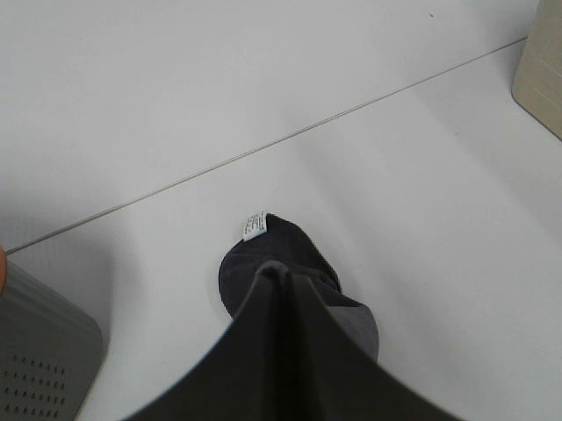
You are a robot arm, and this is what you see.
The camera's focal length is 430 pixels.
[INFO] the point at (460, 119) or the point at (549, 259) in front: the point at (549, 259)
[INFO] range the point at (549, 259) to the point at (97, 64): 61 cm
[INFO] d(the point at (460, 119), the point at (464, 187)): 9 cm
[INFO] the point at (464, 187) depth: 45 cm
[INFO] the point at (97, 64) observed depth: 63 cm
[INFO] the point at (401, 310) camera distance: 39 cm
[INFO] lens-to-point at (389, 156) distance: 48 cm
